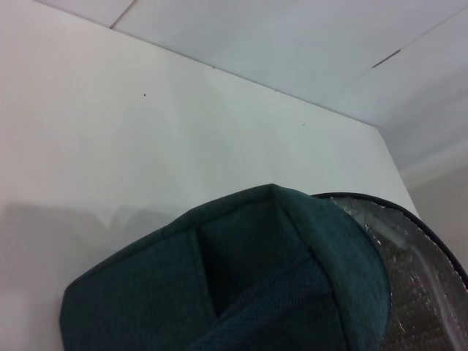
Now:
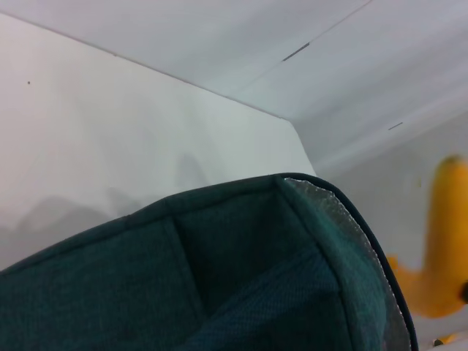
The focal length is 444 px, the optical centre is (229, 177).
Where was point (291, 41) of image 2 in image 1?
[381, 48]
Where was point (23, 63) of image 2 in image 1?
[139, 77]
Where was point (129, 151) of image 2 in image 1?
[225, 156]
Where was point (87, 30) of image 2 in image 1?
[191, 46]
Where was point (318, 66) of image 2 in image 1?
[408, 73]
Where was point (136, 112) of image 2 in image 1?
[231, 120]
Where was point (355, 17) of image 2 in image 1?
[449, 23]
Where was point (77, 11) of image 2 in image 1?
[185, 30]
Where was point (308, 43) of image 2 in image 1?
[400, 50]
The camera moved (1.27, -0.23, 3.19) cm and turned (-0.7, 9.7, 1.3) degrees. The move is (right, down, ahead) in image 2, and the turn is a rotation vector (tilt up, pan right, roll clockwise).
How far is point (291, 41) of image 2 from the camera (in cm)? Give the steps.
In image 1: (381, 48)
Lens distortion: small
With the camera's turn undone = (381, 48) rotated by (0.7, -9.7, -1.3) degrees = (298, 45)
Parallax in x = 298 - 291 = 7 px, too small to triangulate
Estimated depth: about 59.8 cm
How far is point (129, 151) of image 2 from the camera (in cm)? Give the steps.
In image 1: (225, 156)
Lens distortion: small
With the camera's turn undone = (225, 156) rotated by (0.7, -9.7, -1.3) degrees = (148, 151)
Parallax in x = 148 - 129 = 19 px
Pixels from centre = 148 - 229 = -81 px
Depth = (focal length * move right - pixels from centre * move ahead) / parallax = (444 * 1.27 - (-81) * 3.19) / 19 = (563.88 - (-258.39)) / 19 = 822.27 / 19 = 43.3 cm
